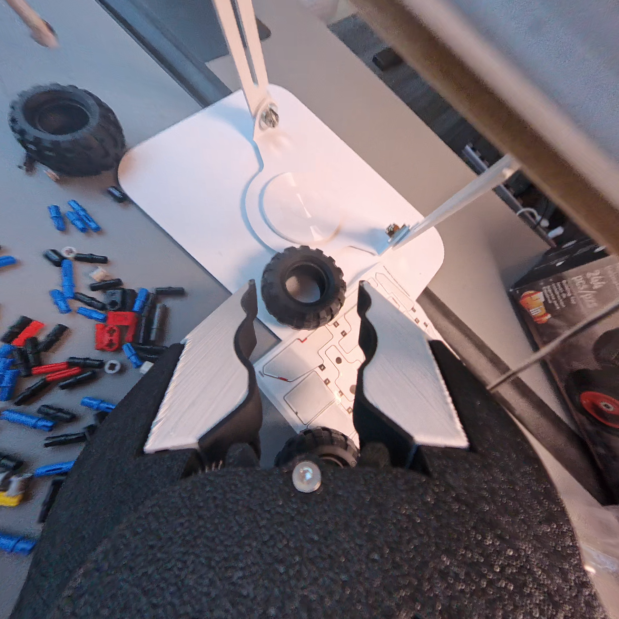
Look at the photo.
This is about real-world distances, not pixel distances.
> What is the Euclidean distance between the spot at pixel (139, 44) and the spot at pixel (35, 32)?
147 mm
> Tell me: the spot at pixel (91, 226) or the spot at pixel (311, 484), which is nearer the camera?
the spot at pixel (311, 484)
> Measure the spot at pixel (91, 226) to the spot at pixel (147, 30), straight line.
191 mm
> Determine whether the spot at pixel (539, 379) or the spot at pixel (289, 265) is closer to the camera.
the spot at pixel (289, 265)
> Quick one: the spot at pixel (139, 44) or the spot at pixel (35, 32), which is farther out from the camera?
the spot at pixel (139, 44)
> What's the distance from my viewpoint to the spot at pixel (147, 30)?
219 mm
